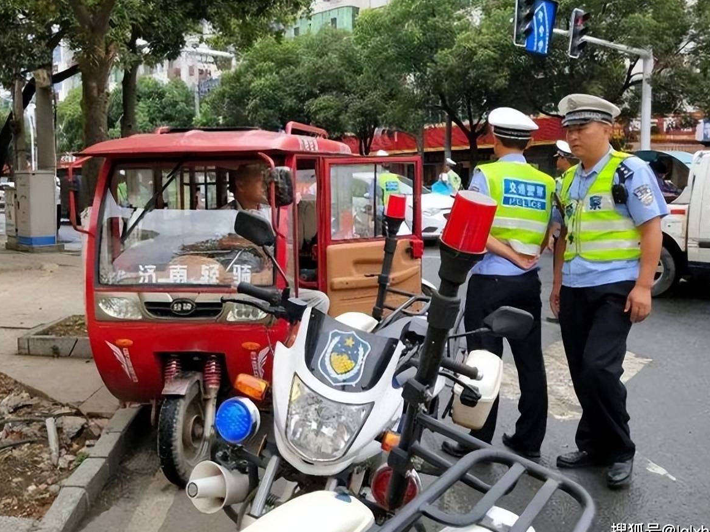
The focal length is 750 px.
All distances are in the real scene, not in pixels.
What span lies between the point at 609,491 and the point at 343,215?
266cm

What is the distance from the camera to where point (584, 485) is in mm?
3868

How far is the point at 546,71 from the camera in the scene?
18.9 m

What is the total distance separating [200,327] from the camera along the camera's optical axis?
4.01 metres

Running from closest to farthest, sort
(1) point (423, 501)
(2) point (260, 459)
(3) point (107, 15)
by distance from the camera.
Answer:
(1) point (423, 501), (2) point (260, 459), (3) point (107, 15)

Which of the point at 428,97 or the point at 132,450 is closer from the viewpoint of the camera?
the point at 132,450

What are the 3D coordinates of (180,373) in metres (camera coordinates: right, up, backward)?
(-0.96, -0.59, -4.10)

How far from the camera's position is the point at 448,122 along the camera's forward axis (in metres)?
24.8

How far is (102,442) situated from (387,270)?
1918 millimetres

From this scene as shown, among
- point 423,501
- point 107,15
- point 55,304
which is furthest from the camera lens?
point 55,304

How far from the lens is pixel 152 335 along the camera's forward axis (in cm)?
404

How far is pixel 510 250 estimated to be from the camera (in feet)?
13.0

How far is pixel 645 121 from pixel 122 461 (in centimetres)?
1561

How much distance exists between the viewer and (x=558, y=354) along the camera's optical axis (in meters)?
6.59

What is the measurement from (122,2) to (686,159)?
985 centimetres

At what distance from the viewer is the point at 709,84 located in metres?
17.7

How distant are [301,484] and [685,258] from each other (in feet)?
25.0

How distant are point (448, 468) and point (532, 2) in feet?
42.3

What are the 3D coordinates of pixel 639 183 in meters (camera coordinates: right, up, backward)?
(1.37, 0.40, -3.61)

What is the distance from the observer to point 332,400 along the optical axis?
7.97 ft

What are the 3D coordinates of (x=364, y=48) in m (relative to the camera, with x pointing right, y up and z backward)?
(0.29, 6.98, -23.87)

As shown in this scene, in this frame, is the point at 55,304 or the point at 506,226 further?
the point at 55,304

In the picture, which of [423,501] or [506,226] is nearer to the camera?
[423,501]
